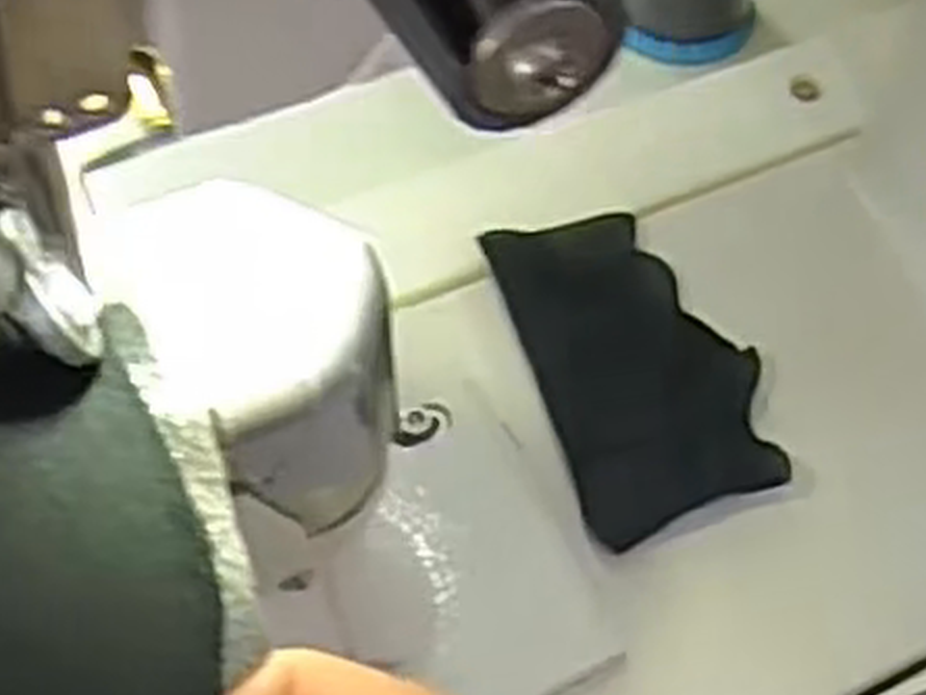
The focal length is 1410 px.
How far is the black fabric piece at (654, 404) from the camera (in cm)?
45.0
